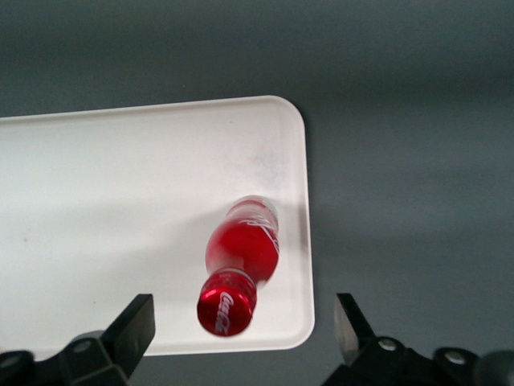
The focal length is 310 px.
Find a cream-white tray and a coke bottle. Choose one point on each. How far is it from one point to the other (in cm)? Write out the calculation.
Cream-white tray: at (104, 200), depth ≈ 32.2 cm
Coke bottle: at (241, 257), depth ≈ 18.1 cm
Difference in the image plane ≈ 15.6 cm
Depth difference = 32.2 − 18.1 = 14.1 cm
Straight-line distance = √(difference in the image plane² + depth difference²) = √(15.6² + 14.1²) = 21.0 cm
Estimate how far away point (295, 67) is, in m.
0.301
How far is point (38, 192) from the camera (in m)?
0.323
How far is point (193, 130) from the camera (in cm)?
31.0
